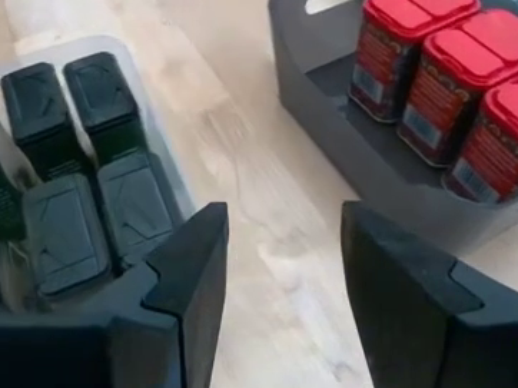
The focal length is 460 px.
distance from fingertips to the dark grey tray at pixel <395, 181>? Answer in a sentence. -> Right now, the dark grey tray is 0.153 m from the gripper tips.
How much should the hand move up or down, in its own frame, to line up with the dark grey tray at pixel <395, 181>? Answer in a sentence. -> For the arm to point straight at the dark grey tray at pixel <395, 181>, its up/down shift in the gripper's frame is 0.051 m down.
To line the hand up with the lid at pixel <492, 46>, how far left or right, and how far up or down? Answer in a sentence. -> Depth aside, aligning with the lid at pixel <492, 46> needs a move of 0.134 m right and 0.013 m up.
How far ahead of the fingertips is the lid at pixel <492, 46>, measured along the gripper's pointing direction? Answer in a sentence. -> The fingertips would draw even with the lid at pixel <492, 46> after a forward move of 0.169 m.
